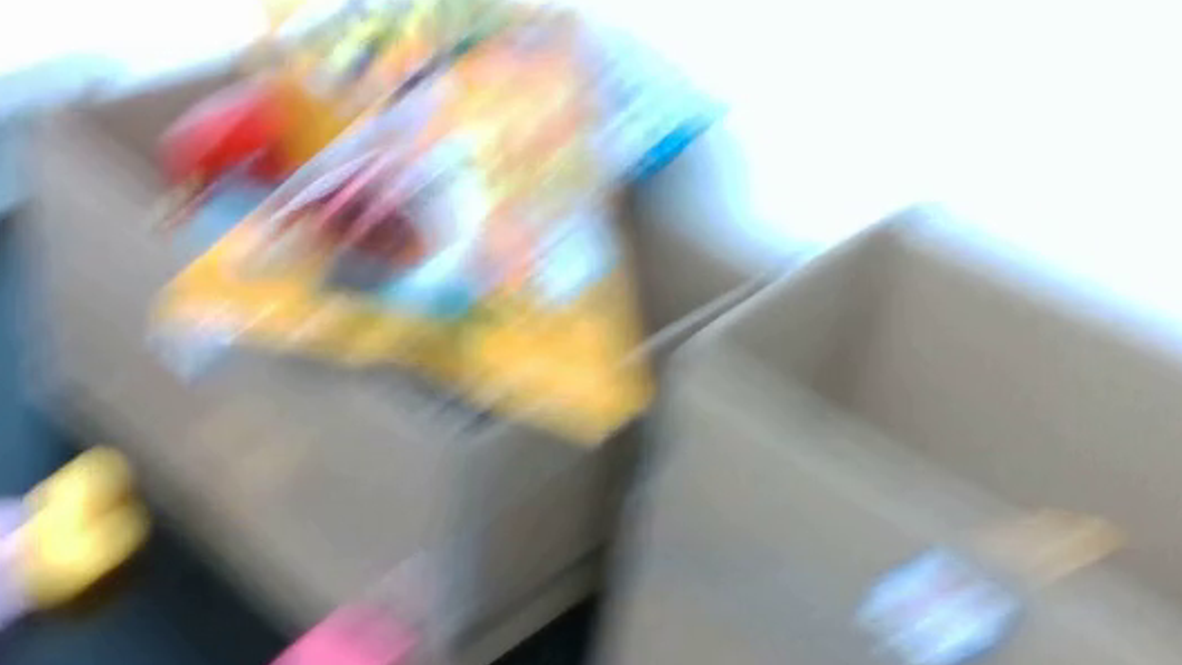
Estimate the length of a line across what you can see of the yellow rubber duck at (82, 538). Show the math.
True span ≈ 5.1 cm
Edge pixels: (43, 481), (108, 575)
Apparent span = √((108 − 43)² + (575 − 481)²) = 114 px
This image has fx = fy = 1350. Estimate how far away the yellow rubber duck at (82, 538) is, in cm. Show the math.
Distance from the camera = focal length × true span ÷ apparent span = 1350 × 5.1 ÷ 114 = 60.4 cm
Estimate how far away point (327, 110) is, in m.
0.546
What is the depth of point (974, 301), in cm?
60.7
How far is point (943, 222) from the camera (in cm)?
61.0
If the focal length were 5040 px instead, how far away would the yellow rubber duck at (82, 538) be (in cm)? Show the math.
Distance from the camera = focal length × true span ÷ apparent span = 5040 × 5.1 ÷ 114 = 225.5 cm
